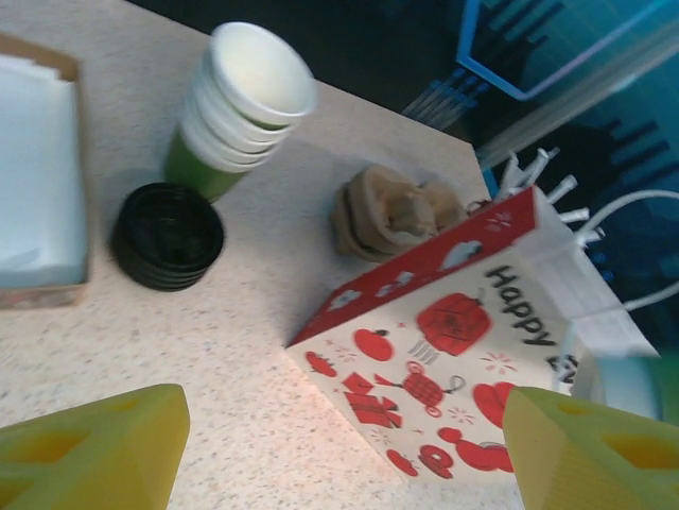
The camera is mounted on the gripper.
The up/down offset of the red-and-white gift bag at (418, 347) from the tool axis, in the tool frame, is 0.150 meters down.
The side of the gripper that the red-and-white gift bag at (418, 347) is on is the right.
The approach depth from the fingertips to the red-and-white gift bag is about 0.201 meters.
